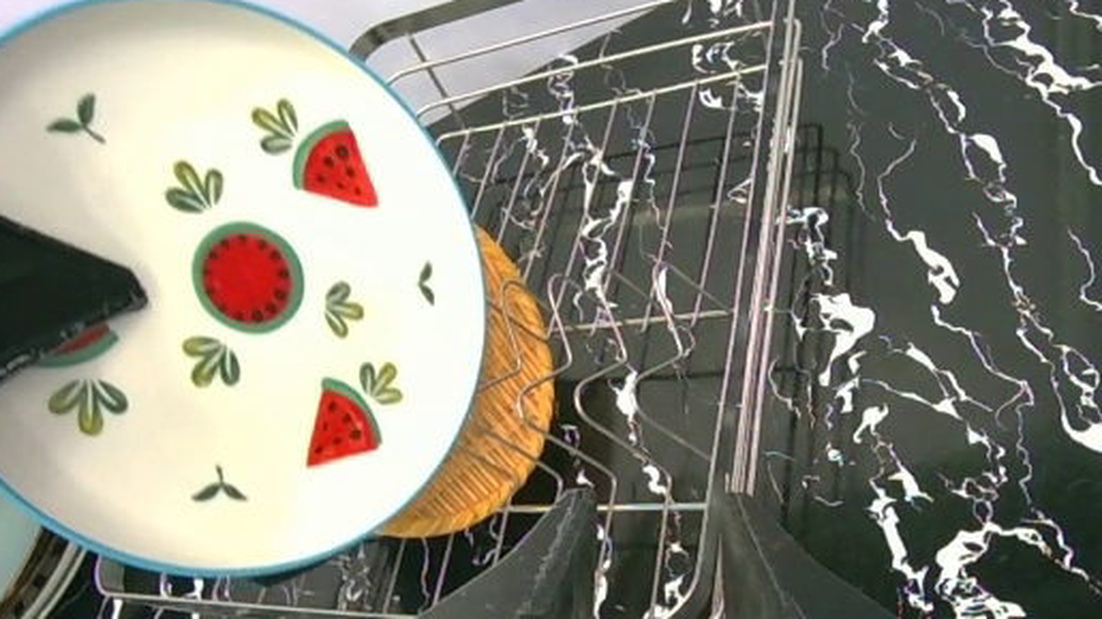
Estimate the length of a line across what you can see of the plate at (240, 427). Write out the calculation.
Real size ≈ 20.1 cm
Opposite edges: (228, 1), (228, 572)
Size in the image = 572 - 1 = 571 px
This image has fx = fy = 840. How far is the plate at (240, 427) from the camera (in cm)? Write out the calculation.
Depth = focal length · real size / size in the image = 840 · 20.1 / 571 = 29.6 cm
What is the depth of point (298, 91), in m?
0.326
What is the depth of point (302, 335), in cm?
32.8
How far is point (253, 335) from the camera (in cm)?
31.4
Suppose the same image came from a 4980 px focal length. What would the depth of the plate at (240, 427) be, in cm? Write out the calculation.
Depth = focal length · real size / size in the image = 4980 · 20.1 / 571 = 175.3 cm
